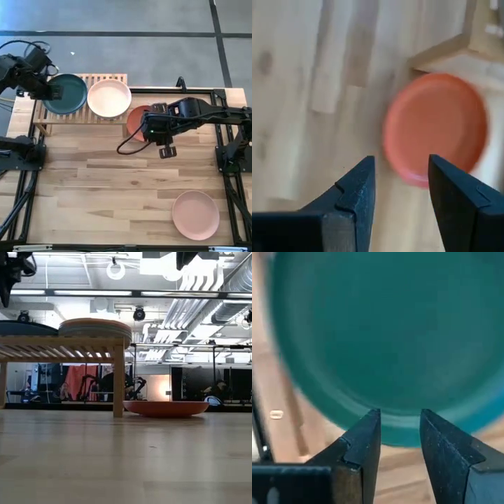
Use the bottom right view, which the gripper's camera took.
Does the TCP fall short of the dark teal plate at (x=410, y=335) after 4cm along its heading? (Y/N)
Y.

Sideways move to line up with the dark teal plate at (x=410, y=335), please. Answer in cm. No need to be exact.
right 1

